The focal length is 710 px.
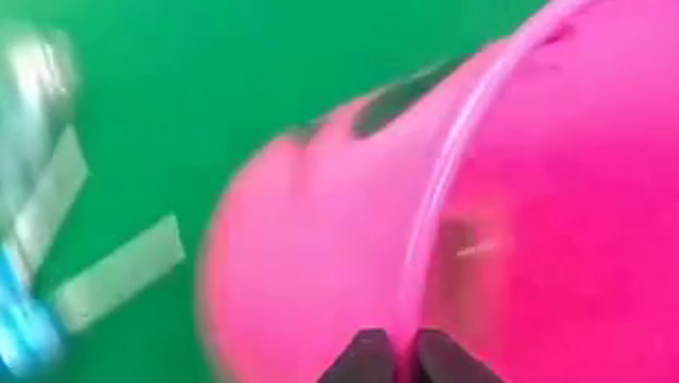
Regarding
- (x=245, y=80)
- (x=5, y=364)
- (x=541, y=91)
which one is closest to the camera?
(x=541, y=91)

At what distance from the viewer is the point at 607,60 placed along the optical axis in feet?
0.49

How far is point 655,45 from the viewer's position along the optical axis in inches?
5.85

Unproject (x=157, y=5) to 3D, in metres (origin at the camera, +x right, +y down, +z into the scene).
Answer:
(-0.076, -0.077, 0.301)

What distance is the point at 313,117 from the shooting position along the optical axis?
0.29 m

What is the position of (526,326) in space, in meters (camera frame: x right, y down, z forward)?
(0.043, 0.032, 0.164)

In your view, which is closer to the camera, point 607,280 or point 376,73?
point 607,280

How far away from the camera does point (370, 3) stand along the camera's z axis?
0.994ft

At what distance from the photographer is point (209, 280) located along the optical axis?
27.6cm

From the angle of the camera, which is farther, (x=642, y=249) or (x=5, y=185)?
(x=5, y=185)

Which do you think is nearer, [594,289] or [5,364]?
[594,289]

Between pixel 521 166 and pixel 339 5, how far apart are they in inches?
6.51

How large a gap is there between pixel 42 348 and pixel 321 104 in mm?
144

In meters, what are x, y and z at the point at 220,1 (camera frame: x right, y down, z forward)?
(-0.049, -0.078, 0.302)

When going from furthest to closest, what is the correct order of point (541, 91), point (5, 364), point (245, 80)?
point (245, 80) → point (5, 364) → point (541, 91)

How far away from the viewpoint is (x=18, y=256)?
0.903ft

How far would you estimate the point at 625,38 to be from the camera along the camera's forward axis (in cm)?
14.7

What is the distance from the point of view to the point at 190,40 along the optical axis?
0.978ft

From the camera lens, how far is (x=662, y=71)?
0.15 metres

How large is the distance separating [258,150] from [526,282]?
0.15 m

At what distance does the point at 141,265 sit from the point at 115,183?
3.5cm

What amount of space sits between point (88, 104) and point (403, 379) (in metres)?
0.24

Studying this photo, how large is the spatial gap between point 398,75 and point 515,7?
0.190ft
